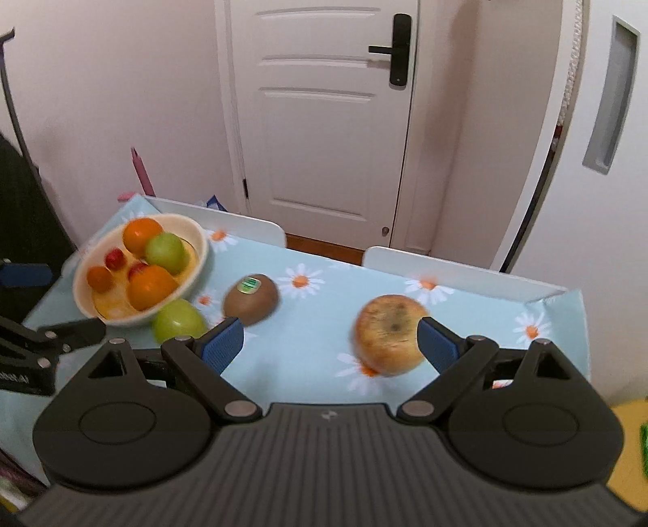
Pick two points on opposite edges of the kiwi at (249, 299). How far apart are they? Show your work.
True size ≈ 4.9 cm
Endpoints: (234, 284), (267, 318)
Apparent size = √((267 − 234)² + (318 − 284)²) = 47 px
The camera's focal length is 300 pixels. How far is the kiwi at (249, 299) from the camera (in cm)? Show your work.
Depth = focal length × true size ÷ apparent size = 300 × 4.9 ÷ 47 = 31.3 cm
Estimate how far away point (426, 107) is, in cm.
97.3
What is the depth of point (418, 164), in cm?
113.0
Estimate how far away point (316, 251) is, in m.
1.52
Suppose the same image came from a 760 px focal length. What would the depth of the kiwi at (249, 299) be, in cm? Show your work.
Depth = focal length × true size ÷ apparent size = 760 × 4.9 ÷ 47 = 79.2 cm
